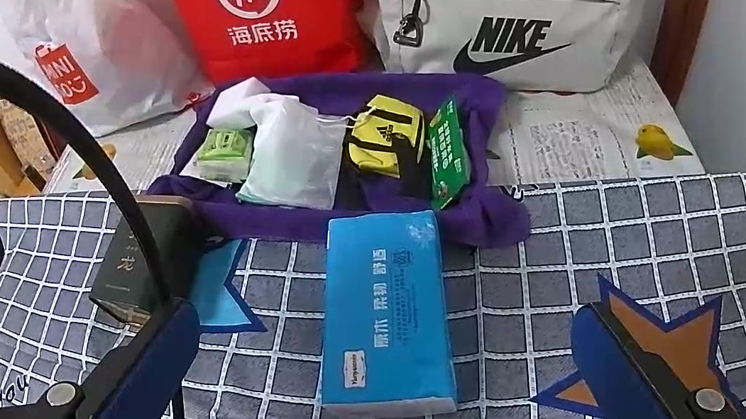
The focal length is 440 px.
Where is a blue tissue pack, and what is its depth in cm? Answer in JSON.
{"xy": [386, 313], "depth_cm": 29.4}
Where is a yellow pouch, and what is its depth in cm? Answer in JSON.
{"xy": [380, 138], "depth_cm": 45.4}
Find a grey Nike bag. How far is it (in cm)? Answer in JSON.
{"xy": [513, 15], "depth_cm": 45.5}
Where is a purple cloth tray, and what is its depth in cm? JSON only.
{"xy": [492, 222], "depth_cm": 37.8}
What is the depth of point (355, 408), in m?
0.263
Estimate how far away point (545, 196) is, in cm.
39.9
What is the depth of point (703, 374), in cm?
26.5
